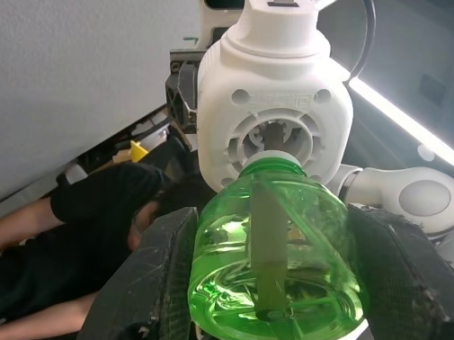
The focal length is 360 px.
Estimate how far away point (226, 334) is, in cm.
9.6
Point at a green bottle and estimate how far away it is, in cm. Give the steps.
Pixel: (273, 285)
Edge pixels: (194, 253), (353, 253)
Apparent size = 353 - 194 = 159 px
Real size ≈ 4.0 cm
Distance = focal length · real size / apparent size = 360 · 4.0 / 159 = 9.1 cm
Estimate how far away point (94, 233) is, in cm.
93.1
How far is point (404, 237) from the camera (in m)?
0.07
